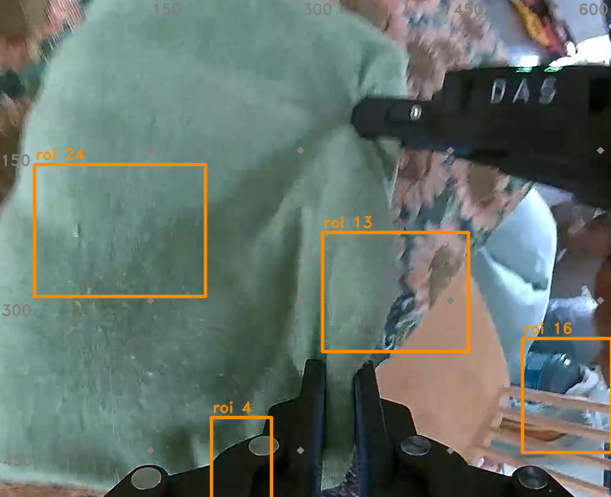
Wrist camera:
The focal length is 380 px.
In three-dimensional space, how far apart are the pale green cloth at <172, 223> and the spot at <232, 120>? 42 millimeters
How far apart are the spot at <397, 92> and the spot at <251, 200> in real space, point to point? 90 millimeters
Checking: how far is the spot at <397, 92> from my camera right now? 164 millimeters
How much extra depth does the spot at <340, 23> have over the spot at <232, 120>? 21 millimeters
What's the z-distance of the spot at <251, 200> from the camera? 132 millimeters
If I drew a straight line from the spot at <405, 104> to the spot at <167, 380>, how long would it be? 124 millimeters
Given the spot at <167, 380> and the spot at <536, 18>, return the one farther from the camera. the spot at <536, 18>
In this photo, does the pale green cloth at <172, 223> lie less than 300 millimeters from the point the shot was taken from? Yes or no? yes
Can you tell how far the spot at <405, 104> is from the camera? 120 millimeters
